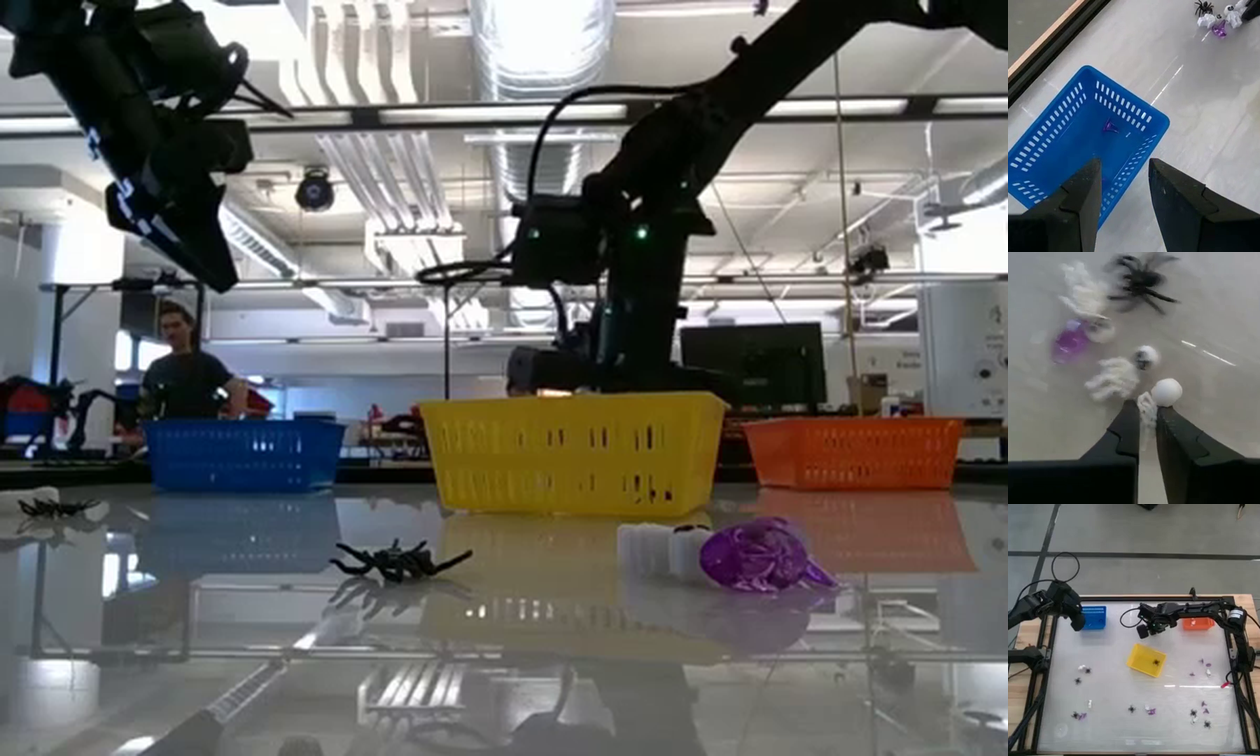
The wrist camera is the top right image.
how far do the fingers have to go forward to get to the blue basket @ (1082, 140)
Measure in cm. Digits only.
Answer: 16.4
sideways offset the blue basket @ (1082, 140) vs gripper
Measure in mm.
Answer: 39 to the left
